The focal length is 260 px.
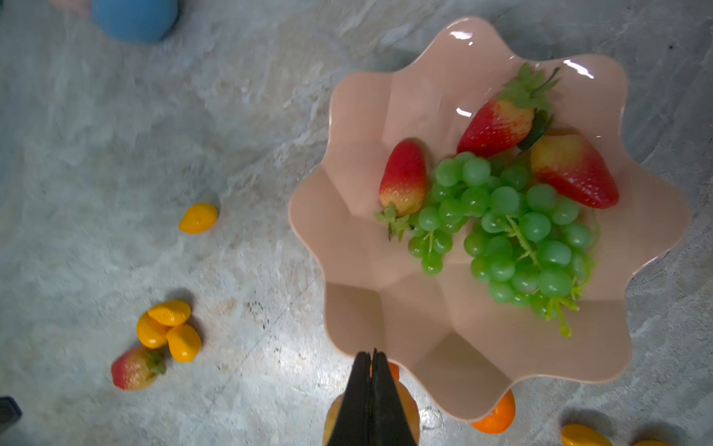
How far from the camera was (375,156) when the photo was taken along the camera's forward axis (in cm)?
22.9

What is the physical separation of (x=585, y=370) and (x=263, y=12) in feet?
1.352

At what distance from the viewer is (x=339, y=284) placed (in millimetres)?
210

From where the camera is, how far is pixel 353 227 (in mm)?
229

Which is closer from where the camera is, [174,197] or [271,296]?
[271,296]

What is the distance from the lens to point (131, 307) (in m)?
0.310

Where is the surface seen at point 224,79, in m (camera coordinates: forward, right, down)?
(0.292, -0.146, -0.150)

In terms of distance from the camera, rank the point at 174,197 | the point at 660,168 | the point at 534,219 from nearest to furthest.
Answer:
1. the point at 534,219
2. the point at 660,168
3. the point at 174,197

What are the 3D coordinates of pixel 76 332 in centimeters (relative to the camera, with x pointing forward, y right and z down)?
(32.5, -33.0, 12.0)

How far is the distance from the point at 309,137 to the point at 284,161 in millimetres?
35

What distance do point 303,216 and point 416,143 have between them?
114mm

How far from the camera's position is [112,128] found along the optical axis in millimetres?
323

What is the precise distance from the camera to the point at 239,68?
0.289m

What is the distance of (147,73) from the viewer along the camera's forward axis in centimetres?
31.5

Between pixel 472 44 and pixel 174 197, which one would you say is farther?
pixel 174 197

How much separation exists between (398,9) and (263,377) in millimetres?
374

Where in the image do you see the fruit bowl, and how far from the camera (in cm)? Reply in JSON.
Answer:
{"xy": [388, 310], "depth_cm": 21.6}

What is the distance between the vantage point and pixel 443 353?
198mm
